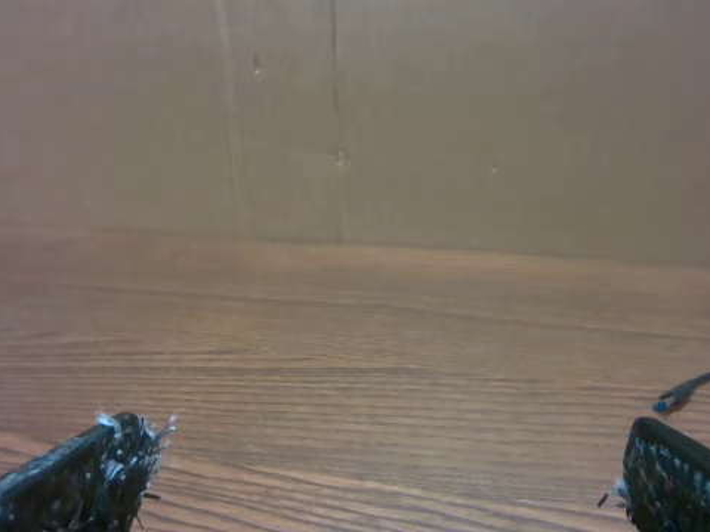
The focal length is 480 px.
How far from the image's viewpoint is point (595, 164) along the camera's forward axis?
54.2 centimetres

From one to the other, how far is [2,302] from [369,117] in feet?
1.49

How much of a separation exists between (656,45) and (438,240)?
0.32m

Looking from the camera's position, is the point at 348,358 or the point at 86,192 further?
the point at 86,192

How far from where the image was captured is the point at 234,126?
62.7 centimetres

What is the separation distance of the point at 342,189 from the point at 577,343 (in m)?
0.34

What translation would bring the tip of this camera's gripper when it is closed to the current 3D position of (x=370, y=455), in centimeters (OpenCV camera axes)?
(0.3, 9.4, 22.9)

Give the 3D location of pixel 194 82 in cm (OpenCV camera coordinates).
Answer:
(-20.0, -23.1, 61.6)

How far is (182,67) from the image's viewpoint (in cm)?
61.2

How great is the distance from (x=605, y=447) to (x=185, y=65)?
2.003ft

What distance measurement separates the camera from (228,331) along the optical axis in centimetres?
47.2

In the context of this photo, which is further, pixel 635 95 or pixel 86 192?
pixel 86 192

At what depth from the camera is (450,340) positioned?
44.1cm

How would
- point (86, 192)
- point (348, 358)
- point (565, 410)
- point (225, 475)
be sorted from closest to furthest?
point (225, 475) → point (565, 410) → point (348, 358) → point (86, 192)

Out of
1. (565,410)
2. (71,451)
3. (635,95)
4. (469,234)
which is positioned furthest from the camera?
(469,234)

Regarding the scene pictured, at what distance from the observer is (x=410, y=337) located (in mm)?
447

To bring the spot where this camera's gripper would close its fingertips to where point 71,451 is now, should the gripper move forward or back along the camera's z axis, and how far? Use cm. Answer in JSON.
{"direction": "back", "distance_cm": 1.7}

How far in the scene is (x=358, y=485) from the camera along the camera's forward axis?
0.30m

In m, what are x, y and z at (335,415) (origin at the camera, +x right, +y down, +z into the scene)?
(-0.014, 0.112, 0.361)

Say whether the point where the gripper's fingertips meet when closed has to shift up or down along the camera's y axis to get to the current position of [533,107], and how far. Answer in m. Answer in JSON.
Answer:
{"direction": "up", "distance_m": 0.217}

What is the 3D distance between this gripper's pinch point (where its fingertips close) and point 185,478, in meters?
0.27

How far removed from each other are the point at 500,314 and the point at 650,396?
15.6 centimetres

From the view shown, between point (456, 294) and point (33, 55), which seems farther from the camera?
point (33, 55)

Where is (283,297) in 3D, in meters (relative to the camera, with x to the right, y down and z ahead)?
(-0.076, 0.034, 0.526)

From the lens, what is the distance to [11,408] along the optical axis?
38.7 centimetres

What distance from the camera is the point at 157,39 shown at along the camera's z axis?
0.61 m

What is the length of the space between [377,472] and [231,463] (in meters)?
0.10
